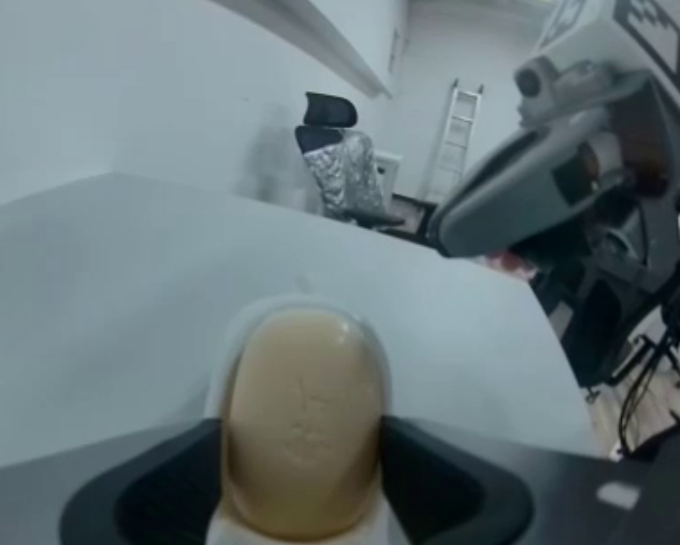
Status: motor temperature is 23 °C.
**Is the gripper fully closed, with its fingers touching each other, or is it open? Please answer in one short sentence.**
The gripper is open, with its fingers apart on either side of an object.

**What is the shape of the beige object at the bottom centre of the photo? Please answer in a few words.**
A rounded oval

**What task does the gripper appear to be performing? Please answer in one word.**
Grasping

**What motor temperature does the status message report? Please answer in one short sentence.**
The reported motor temperature is 23 °C.

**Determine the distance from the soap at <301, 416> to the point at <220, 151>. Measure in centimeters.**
118.9 cm

